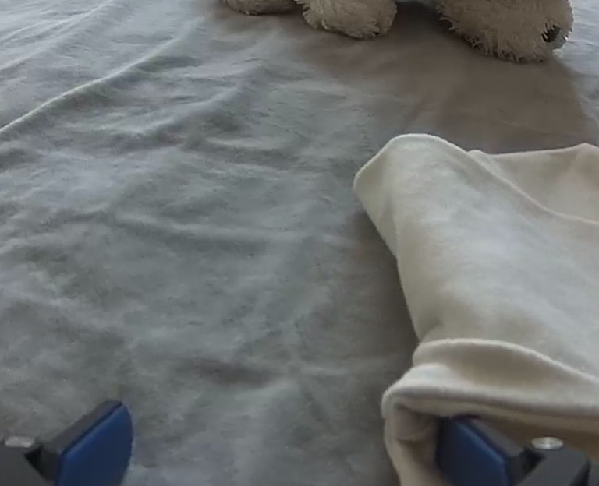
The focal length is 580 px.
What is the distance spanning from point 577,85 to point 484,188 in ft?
0.691

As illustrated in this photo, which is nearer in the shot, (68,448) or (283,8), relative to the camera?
(68,448)

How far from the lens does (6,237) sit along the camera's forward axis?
0.660 feet

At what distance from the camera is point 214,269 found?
0.640 ft

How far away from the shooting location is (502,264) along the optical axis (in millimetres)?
165

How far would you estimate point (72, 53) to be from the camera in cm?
33.0

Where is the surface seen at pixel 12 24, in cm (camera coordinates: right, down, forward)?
(-21.9, -17.2, 38.9)

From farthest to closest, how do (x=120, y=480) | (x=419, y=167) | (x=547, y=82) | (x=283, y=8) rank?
(x=283, y=8), (x=547, y=82), (x=419, y=167), (x=120, y=480)

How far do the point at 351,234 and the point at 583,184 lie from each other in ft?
0.384

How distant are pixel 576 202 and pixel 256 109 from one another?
6.17 inches

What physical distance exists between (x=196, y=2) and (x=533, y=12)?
0.798ft

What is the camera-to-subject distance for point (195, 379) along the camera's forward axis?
16.0 centimetres

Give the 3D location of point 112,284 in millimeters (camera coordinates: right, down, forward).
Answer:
(-62, 13, 186)

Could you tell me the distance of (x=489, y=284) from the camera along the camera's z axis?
0.502 feet

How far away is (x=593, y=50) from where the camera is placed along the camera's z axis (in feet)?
1.339

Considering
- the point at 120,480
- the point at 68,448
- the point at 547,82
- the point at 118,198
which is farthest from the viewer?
the point at 547,82

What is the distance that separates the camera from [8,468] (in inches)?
3.16

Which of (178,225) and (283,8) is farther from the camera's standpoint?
(283,8)

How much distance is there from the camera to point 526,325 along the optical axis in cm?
14.5

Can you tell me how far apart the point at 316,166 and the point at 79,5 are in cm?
28.9

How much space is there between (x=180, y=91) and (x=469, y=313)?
20.4 centimetres

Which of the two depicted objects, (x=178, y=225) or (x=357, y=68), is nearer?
(x=178, y=225)

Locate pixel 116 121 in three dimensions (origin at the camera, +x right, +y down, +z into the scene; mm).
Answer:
(-87, -59, 268)
